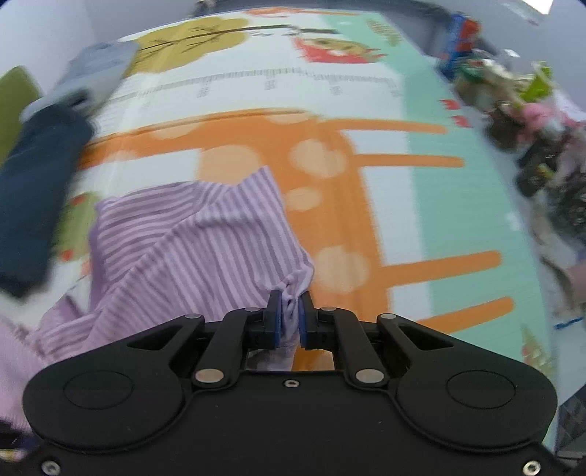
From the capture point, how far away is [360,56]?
428 mm

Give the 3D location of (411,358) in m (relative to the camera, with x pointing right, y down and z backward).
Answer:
(0.029, 0.031, -0.061)

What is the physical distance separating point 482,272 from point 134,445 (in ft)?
1.11

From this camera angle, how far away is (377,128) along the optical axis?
344 millimetres

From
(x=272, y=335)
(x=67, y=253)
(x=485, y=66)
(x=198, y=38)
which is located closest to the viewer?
(x=272, y=335)

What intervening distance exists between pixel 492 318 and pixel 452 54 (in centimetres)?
48.6

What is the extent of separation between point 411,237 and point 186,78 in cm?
43.5

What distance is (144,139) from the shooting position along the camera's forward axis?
0.33 meters

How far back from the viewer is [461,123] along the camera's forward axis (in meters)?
0.36

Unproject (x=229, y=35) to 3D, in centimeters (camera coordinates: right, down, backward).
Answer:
(-14.7, -44.3, -46.2)

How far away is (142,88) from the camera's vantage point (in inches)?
15.28

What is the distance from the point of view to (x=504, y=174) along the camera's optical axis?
327mm

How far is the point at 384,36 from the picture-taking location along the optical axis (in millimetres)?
485

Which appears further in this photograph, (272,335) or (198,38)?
(198,38)

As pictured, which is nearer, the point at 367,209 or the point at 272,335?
the point at 272,335

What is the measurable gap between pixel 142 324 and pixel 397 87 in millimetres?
479

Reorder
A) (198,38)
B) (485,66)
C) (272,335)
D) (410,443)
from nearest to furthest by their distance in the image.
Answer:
(410,443)
(272,335)
(485,66)
(198,38)

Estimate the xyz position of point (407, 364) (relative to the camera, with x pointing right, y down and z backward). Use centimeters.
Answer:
(2.9, 3.3, -6.2)

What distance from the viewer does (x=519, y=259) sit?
0.27m

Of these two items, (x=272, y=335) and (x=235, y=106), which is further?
(x=235, y=106)

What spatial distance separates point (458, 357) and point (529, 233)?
1.216 ft

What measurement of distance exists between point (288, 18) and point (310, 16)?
0.204 feet

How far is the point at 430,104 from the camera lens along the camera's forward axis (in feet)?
1.24
